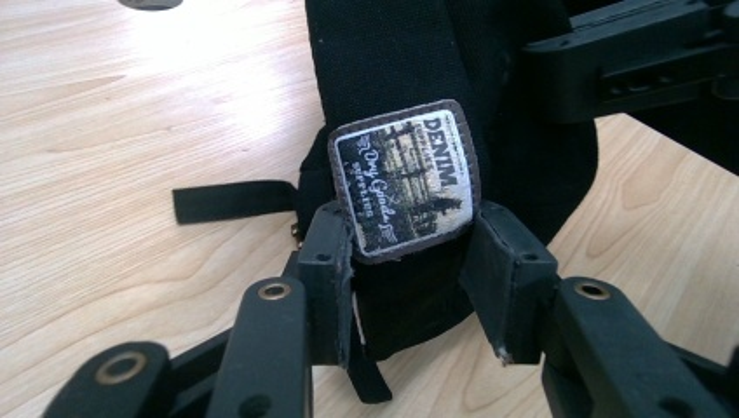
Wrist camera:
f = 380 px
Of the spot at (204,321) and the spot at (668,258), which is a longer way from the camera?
The spot at (668,258)
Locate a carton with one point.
Not found
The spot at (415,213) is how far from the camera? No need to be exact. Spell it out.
Eight centimetres
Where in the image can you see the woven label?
(405,178)
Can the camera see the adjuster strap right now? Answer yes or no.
Yes
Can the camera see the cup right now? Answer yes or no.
No
